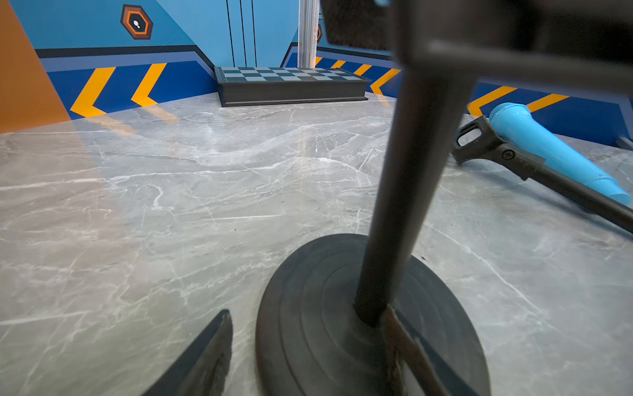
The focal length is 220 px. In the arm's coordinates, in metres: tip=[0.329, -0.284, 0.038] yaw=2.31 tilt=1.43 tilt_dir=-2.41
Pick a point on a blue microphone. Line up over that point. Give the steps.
Blue microphone: pixel (548, 147)
Spot straight below the gripper: (308, 334)
Gap right in the image ≈ 0.298 m
Gap up in the image ≈ 0.207 m
Image right, in the arm's axes = (cos(yaw), sin(yaw)) = (cos(2.31), sin(2.31)) = (-0.674, 0.739)
Image up, in the arm's axes = (-sin(yaw), cos(yaw)) = (-0.739, -0.674)
Move = gap right * image right + gap up * image up = 0.298 * (-0.674, 0.739) + 0.207 * (-0.739, -0.674) = (-0.354, 0.081) m
Target = tip + move = (0.329, -0.284) + (-0.354, 0.081) = (-0.025, -0.203) m
Length of the move = sqrt((-0.354)^2 + 0.081^2) = 0.363 m
Lined up before the move (within 0.02 m)? 0.363 >= 0.02, so no
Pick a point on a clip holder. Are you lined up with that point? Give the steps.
Clip holder: pixel (486, 144)
Spot straight below the gripper: (308, 334)
Gap right in the image ≈ 0.201 m
Gap up in the image ≈ 0.186 m
Image right, in the arm's axes = (cos(yaw), sin(yaw)) = (cos(2.31), sin(2.31)) = (-0.674, 0.739)
Image up, in the arm's axes = (-sin(yaw), cos(yaw)) = (-0.739, -0.674)
Move = gap right * image right + gap up * image up = 0.201 * (-0.674, 0.739) + 0.186 * (-0.739, -0.674) = (-0.273, 0.023) m
Target = tip + move = (0.329, -0.284) + (-0.273, 0.023) = (0.056, -0.261) m
Length of the move = sqrt((-0.273)^2 + 0.023^2) = 0.274 m
Lined up (within 0.02 m)? 0.274 >= 0.02, so no
